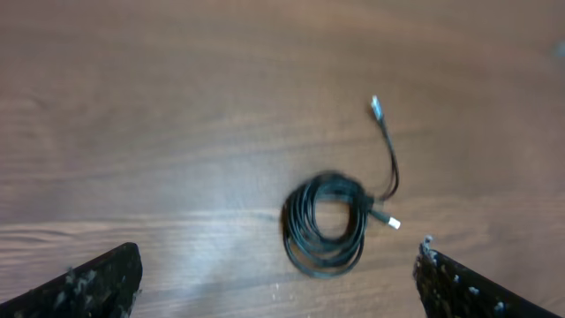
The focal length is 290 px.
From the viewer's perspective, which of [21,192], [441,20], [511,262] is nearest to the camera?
[21,192]

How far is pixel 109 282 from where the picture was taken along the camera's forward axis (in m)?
0.08

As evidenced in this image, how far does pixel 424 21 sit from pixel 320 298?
0.57 meters

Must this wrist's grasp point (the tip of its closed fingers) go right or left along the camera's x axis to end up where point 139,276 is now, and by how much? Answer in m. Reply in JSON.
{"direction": "left", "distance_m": 0.047}

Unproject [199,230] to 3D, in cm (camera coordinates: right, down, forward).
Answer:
(-8.7, 7.5, 30.0)

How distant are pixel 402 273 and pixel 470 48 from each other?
52.5cm

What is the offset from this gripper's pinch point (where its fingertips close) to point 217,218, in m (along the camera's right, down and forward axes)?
(-0.070, 0.030, 0.215)

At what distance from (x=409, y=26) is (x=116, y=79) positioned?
20.68 inches

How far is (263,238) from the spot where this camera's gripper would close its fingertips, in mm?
233

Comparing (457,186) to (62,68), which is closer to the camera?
(62,68)

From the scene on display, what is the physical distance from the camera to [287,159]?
1.196 ft

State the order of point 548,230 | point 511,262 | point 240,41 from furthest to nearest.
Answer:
point 548,230, point 511,262, point 240,41

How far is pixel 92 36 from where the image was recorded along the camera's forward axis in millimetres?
327

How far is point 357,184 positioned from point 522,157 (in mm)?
412

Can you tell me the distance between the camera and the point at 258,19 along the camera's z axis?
0.42 meters

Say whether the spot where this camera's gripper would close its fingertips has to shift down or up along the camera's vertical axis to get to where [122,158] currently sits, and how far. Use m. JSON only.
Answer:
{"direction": "up", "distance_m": 0.035}

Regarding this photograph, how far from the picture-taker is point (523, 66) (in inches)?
26.47

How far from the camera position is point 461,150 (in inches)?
19.32

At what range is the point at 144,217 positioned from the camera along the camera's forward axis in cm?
28.5

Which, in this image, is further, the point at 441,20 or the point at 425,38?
the point at 441,20

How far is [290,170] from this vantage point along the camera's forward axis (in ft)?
1.18

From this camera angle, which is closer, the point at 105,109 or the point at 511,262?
the point at 105,109

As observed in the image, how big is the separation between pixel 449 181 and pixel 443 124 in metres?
0.10

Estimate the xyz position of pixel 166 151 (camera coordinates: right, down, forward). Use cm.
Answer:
(-12.8, -0.9, 31.4)

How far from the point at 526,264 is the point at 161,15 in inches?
26.00

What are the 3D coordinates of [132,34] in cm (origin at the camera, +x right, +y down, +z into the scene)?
(-18.3, -15.3, 34.6)

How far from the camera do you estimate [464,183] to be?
1.534 ft
